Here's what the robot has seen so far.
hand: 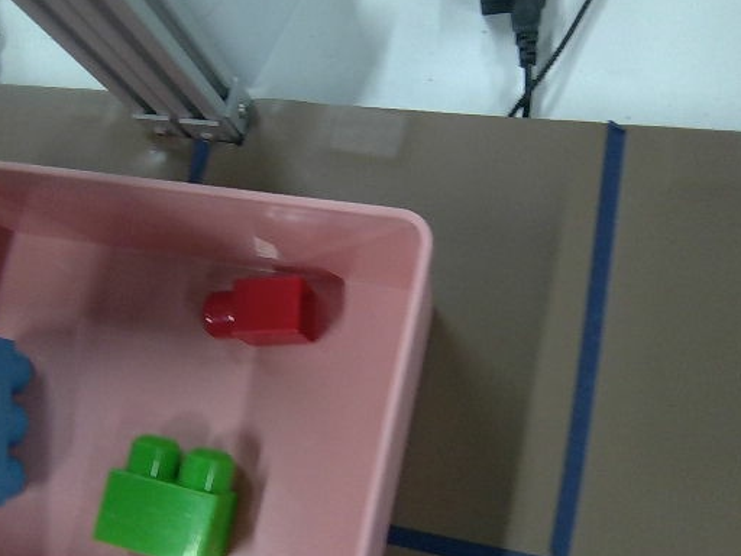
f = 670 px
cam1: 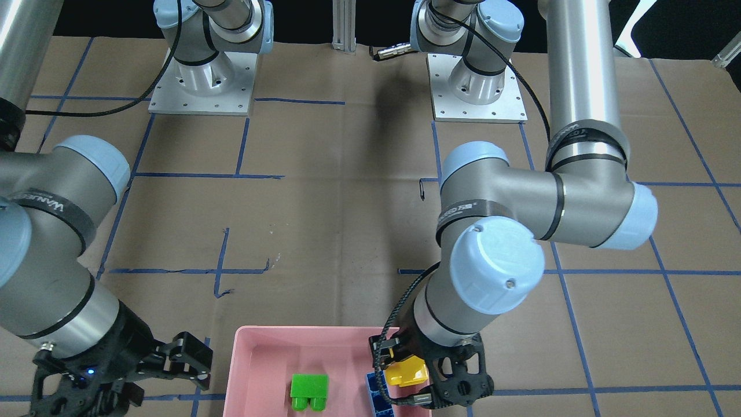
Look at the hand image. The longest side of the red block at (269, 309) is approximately 2.5 in.
